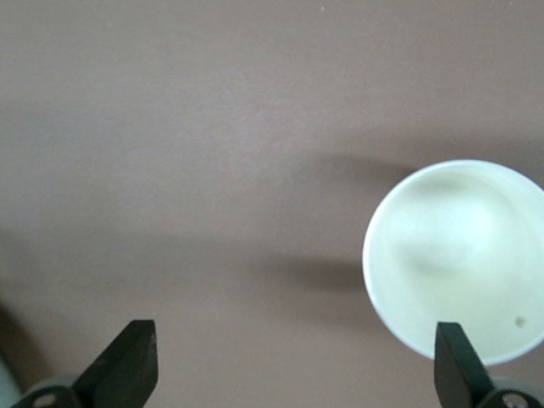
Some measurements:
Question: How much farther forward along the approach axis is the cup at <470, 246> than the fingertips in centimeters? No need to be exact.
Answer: 9 cm

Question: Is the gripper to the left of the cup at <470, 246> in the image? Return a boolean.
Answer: true

